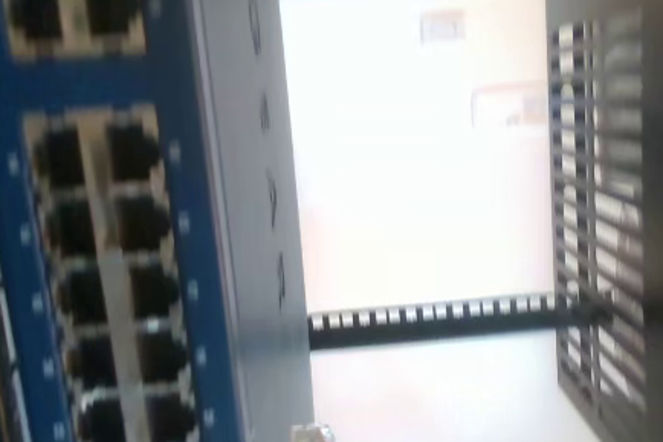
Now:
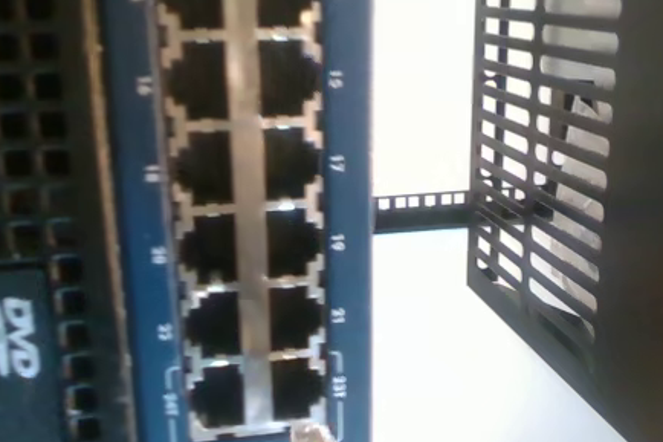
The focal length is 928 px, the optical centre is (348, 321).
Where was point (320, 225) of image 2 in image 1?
[184, 341]
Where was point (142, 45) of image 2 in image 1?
[22, 203]
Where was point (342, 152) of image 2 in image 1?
[196, 277]
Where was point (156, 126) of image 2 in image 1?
[38, 263]
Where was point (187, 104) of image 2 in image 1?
[61, 245]
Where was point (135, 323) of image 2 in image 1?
[33, 423]
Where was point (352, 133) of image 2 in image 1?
[203, 262]
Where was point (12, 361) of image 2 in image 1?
out of view
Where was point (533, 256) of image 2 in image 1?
[601, 358]
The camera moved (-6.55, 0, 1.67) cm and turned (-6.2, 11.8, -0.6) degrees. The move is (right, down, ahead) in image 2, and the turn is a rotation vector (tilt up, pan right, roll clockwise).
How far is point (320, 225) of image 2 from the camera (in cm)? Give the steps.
Same point in image 1: (184, 341)
Lens distortion: small
Corrected for the turn = (184, 341) rotated by (6.2, -11.8, 0.6) degrees = (-24, 235)
Disparity in x = -24 - 320 = -344 px
Pixels from centre = -24 - 348 = -372 px
Depth = (focal length * move right - pixels from centre * move ahead) / disparity = (928 * (-6.55) - (-372) * 1.67) / (-344) = (-6078.4 - (-621.24)) / (-344) = -5457.16 / (-344) = 15.9 cm
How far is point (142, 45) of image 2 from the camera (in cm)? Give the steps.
Same point in image 1: (22, 203)
Lens distortion: small
Corrected for the turn = (22, 203) rotated by (6.2, -11.8, 0.6) degrees = (-221, 76)
Disparity in x = -221 - 142 = -363 px
Pixels from centre = -221 - 348 = -569 px
Depth = (focal length * move right - pixels from centre * move ahead) / disparity = (928 * (-6.55) - (-569) * 1.67) / (-363) = (-6078.4 - (-950.23)) / (-363) = -5128.17 / (-363) = 14.1 cm
